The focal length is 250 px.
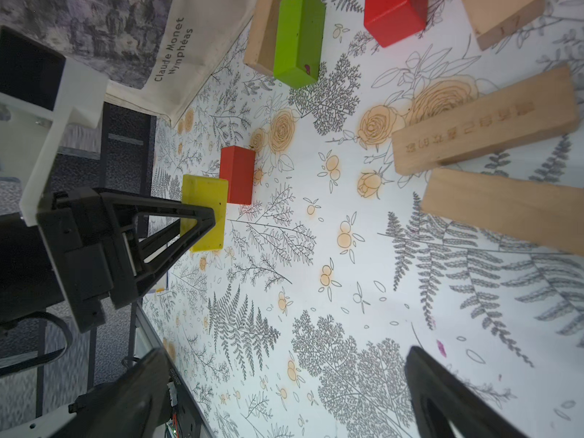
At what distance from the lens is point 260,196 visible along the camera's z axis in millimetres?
276

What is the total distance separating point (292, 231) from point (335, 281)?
61 mm

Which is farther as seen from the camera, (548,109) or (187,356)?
(187,356)

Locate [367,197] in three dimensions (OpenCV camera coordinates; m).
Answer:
(0.056, -0.015, 0.185)

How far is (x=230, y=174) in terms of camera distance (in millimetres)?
271

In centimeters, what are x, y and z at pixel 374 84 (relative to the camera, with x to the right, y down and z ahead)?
(6.0, -9.2, 18.4)

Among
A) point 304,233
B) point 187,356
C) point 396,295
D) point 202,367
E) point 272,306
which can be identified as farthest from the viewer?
point 187,356

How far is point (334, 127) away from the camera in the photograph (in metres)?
0.207

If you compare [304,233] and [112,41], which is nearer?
[304,233]

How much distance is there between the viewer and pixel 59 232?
0.120 metres

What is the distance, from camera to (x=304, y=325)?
0.224m

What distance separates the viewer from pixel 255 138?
0.937 ft

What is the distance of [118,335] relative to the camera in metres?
0.629

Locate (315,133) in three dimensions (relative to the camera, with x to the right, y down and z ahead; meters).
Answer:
(0.021, -0.072, 0.222)

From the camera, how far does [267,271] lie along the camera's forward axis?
0.264 m

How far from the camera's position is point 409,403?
16.0 cm

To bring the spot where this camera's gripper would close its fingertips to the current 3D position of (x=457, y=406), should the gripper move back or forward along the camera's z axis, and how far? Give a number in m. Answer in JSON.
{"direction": "back", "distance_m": 0.025}

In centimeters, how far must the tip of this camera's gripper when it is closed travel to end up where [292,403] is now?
17.8

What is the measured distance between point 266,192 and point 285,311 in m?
0.118

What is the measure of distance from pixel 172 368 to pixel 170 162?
1.233 ft

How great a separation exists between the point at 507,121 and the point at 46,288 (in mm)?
258

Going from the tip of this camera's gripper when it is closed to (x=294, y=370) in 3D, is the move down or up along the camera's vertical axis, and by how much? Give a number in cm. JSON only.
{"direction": "down", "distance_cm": 8.3}

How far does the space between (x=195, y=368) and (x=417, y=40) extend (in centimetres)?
46.3

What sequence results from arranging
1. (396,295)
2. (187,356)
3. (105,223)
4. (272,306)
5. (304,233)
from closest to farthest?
(105,223) < (396,295) < (304,233) < (272,306) < (187,356)

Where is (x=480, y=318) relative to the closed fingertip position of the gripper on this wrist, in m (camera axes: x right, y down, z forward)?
(0.105, -0.001, 0.041)

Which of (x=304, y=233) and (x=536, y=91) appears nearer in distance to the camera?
(x=536, y=91)

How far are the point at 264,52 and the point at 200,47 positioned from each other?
0.139m
